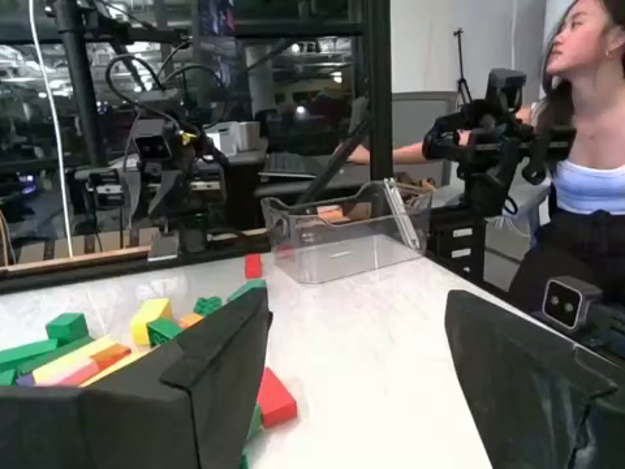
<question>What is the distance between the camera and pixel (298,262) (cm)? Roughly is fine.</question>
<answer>62 cm</answer>
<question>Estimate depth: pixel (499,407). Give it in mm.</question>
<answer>80 mm</answer>
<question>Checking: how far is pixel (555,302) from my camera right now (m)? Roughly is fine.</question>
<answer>0.45 m</answer>
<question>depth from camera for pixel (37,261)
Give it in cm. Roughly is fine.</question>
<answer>83 cm</answer>
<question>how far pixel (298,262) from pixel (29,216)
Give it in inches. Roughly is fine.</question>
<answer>116 in</answer>
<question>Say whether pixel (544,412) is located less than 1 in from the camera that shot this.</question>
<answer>no</answer>
